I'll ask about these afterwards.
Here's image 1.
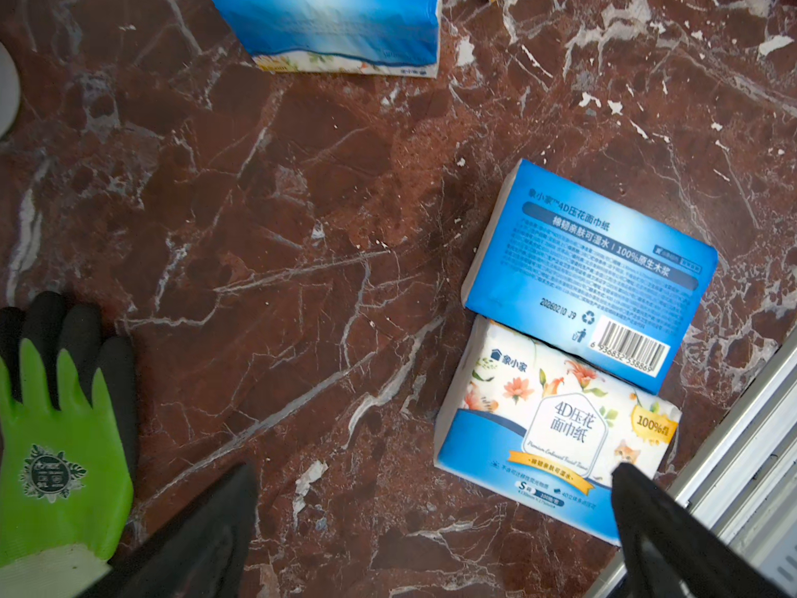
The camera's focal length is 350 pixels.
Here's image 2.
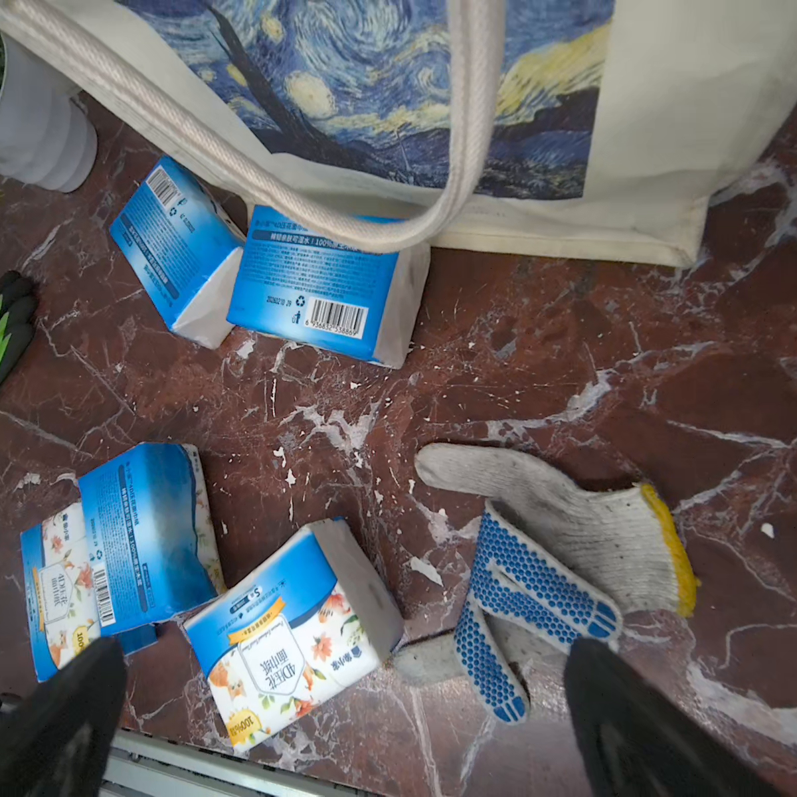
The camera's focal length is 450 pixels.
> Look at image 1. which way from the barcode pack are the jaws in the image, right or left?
Left
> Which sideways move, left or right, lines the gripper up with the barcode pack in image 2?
Left
